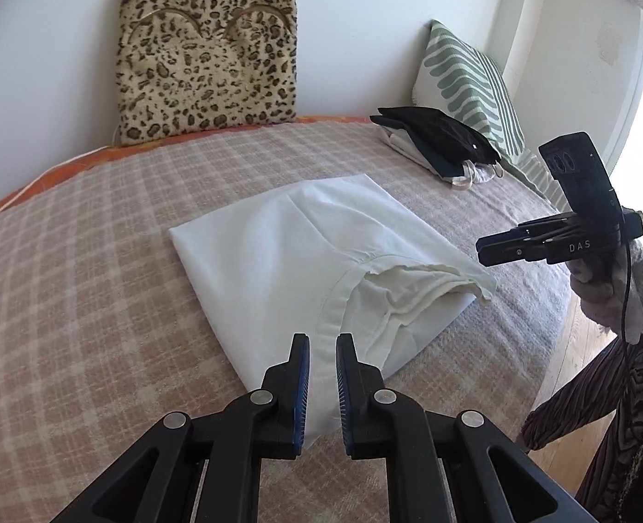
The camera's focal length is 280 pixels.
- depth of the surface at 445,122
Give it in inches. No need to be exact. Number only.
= 19
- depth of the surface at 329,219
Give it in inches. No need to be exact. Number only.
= 9
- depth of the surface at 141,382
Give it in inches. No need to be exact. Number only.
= 6
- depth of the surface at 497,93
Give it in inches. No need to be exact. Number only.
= 34
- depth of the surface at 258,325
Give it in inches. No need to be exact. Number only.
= 7
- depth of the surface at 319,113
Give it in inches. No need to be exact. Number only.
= 28
